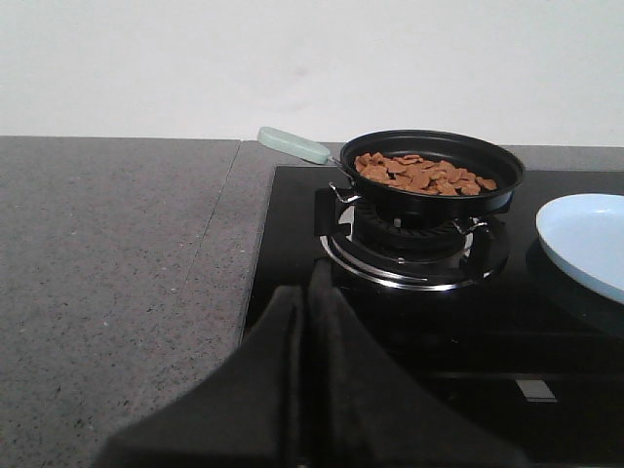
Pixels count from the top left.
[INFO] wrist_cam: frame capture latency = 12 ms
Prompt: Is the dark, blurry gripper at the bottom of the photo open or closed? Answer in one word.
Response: Closed

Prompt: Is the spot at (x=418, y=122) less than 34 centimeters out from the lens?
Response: No.

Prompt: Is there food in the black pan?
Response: Yes, brown pieces.

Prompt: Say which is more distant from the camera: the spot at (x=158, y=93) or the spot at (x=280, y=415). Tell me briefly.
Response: The spot at (x=158, y=93) is the more distant one.

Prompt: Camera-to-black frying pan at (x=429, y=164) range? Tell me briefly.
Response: It's roughly 46.8 centimeters from the lens.

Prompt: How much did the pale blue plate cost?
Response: Can't tell from the photo.

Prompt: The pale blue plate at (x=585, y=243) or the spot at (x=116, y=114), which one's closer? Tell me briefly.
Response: Looks like the pale blue plate at (x=585, y=243).

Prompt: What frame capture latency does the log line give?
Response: The log line gives a frame capture latency of 12 ms.

